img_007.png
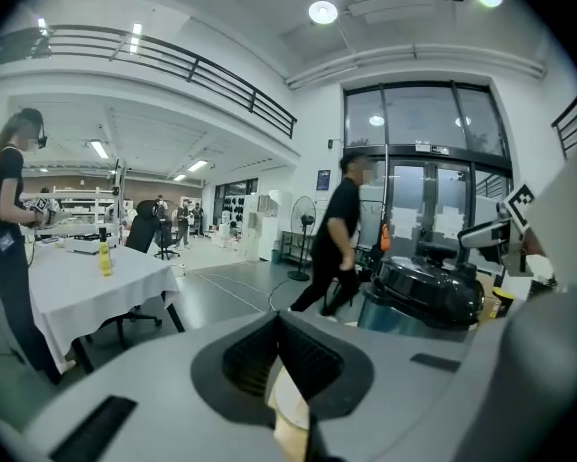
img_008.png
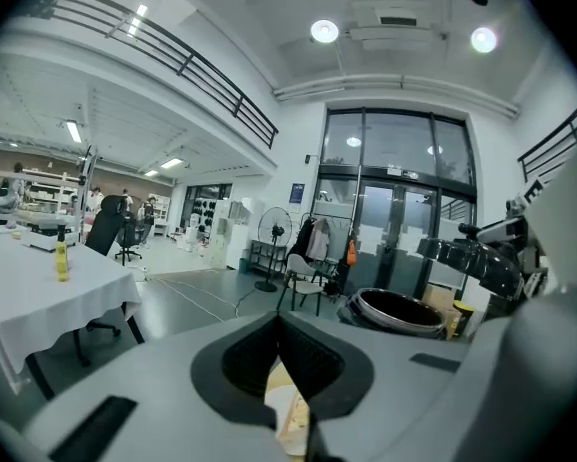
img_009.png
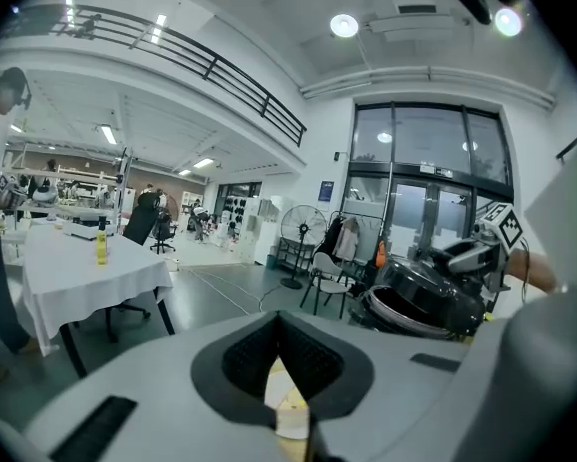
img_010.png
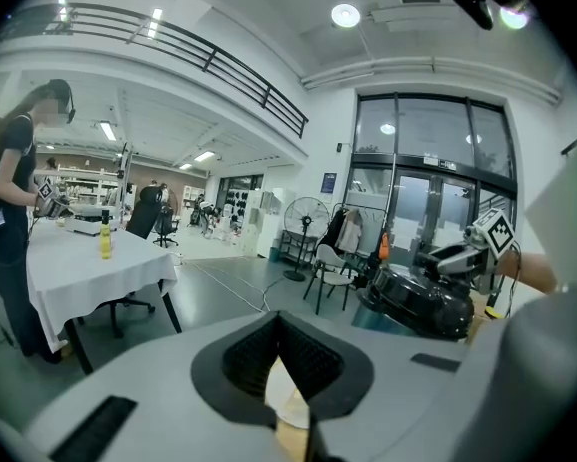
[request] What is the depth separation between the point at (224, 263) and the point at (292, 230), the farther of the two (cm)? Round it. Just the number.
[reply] 44
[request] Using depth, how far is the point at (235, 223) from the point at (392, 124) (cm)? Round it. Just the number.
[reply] 525
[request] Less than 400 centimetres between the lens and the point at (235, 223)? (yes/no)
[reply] no
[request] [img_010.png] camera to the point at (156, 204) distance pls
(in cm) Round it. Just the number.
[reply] 93
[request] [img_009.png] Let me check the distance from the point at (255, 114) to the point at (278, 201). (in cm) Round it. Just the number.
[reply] 191
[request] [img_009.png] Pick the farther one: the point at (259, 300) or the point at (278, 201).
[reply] point at (278, 201)
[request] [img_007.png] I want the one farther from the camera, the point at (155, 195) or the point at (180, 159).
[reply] point at (155, 195)
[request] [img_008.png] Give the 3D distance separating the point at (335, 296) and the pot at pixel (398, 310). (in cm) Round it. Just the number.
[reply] 256
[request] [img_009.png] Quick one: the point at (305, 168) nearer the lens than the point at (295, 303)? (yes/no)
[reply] no
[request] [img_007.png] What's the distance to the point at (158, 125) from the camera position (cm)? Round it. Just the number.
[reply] 192
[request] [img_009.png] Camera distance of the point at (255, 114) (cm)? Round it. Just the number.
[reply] 223
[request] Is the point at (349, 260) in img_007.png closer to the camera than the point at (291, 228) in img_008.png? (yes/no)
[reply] yes
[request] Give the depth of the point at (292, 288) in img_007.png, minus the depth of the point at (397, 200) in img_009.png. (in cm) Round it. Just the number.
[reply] -43
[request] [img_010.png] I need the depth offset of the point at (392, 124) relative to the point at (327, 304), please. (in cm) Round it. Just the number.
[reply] 70
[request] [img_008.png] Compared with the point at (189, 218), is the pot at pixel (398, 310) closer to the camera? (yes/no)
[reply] yes
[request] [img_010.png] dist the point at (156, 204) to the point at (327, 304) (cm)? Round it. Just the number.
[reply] 221
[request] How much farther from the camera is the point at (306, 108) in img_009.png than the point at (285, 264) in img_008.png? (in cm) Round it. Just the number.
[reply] 57
